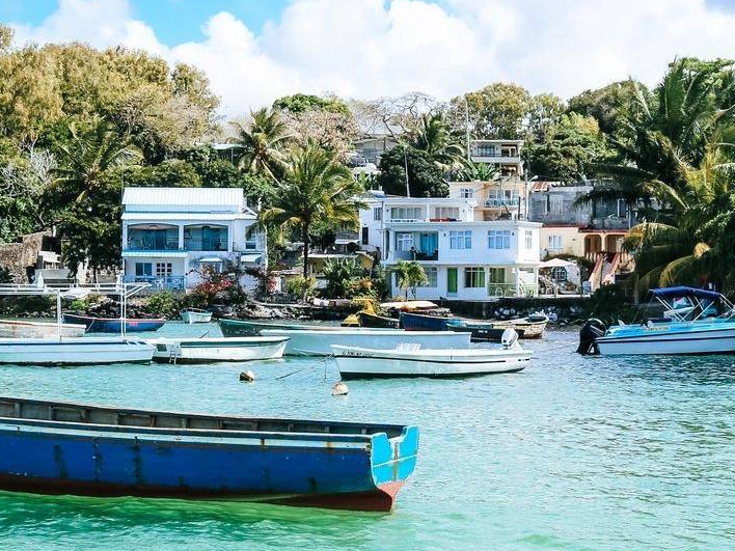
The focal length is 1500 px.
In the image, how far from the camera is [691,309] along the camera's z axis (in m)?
51.4

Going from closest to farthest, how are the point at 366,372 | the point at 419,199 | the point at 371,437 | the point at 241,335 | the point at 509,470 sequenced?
the point at 371,437, the point at 509,470, the point at 366,372, the point at 241,335, the point at 419,199

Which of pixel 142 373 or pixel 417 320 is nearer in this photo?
pixel 142 373

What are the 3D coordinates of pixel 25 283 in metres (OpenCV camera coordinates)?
(-17.92, 0.44, 77.27)

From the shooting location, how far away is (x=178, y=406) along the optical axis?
32.7 meters

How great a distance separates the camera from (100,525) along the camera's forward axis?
63.1 feet

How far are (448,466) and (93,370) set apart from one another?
774 inches

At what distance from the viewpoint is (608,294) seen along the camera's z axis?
66302 mm

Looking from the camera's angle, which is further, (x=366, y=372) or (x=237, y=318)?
(x=237, y=318)

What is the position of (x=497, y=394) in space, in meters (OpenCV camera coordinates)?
(3.07, 2.84, 36.01)

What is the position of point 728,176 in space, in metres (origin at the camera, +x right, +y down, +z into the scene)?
(14.00, -3.85, 59.76)

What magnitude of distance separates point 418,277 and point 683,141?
44.3 feet

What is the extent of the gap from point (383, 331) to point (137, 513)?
2721cm

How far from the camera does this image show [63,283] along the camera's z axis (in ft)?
253

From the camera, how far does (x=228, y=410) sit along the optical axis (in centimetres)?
3218

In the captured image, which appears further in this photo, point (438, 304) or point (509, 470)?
point (438, 304)

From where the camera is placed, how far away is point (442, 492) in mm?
22379

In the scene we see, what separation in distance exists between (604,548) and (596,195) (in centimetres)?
5561

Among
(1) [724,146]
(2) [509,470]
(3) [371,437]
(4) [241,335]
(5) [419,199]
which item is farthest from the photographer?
(5) [419,199]

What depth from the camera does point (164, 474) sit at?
19736 millimetres

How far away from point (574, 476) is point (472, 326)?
26.3 metres

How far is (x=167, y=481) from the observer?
19.8 m

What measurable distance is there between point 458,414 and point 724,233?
23.6 metres
